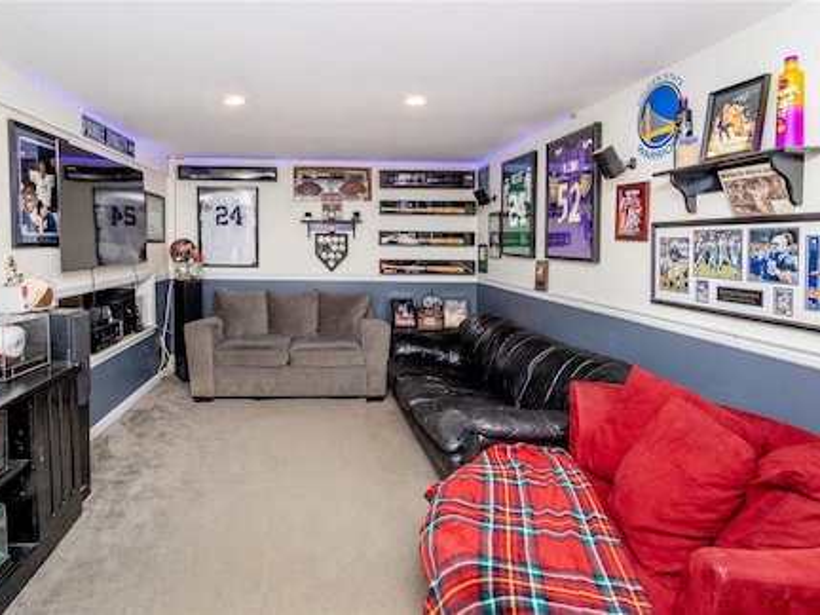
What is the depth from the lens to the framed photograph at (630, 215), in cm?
314.5
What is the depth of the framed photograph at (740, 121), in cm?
231.4
